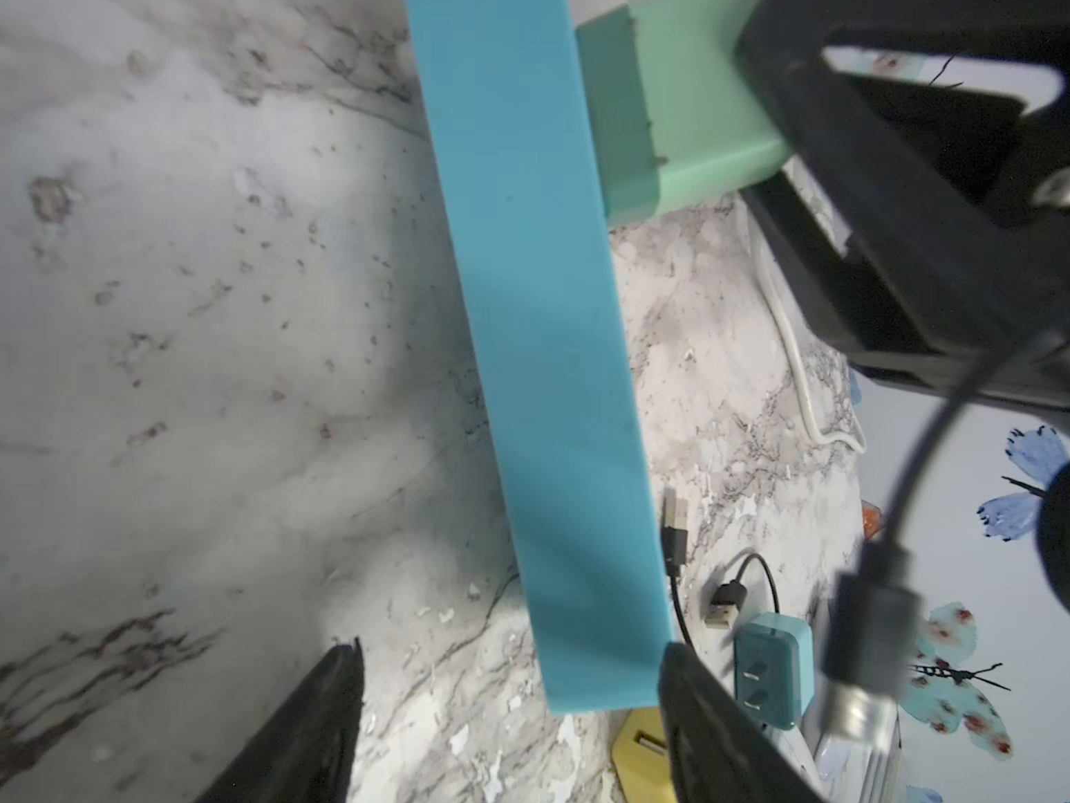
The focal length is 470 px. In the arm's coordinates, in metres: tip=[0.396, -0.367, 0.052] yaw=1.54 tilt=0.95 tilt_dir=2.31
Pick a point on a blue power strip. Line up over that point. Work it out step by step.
Blue power strip: at (544, 335)
Where the gripper would land: (418, 625)
Offset right in the picture ≈ -0.001 m
Offset up in the picture ≈ 0.061 m
Picture right, in the arm's axes = (cos(yaw), sin(yaw)) = (cos(1.54), sin(1.54)) = (0.031, 1.000)
Picture up, in the arm's axes = (-sin(yaw), cos(yaw)) = (-1.000, 0.031)
Move = offset right · picture right + offset up · picture up = -0.001 · (0.031, 1.000) + 0.061 · (-1.000, 0.031) = (-0.061, 0.001) m
New position = tip + move = (0.396, -0.367) + (-0.061, 0.001) = (0.335, -0.366) m
Length of the move = √((-0.061)² + 0.001²) = 0.061 m
Lined up before moving (within 0.02 m)? 0.061 ≥ 0.02, so no
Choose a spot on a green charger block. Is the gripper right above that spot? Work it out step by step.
Green charger block: at (672, 106)
Where the gripper would land: (418, 625)
Offset right in the picture ≈ 0.019 m
Offset up in the picture ≈ 0.109 m
Picture right, in the arm's axes = (cos(yaw), sin(yaw)) = (cos(1.54), sin(1.54)) = (0.031, 1.000)
Picture up, in the arm's axes = (-sin(yaw), cos(yaw)) = (-1.000, 0.031)
Move = offset right · picture right + offset up · picture up = 0.019 · (0.031, 1.000) + 0.109 · (-1.000, 0.031) = (-0.108, 0.022) m
New position = tip + move = (0.396, -0.367) + (-0.108, 0.022) = (0.288, -0.345) m
Length of the move = √((-0.108)² + 0.022²) = 0.110 m
Lined up (within 0.02 m)? 0.110 ≥ 0.02, so no
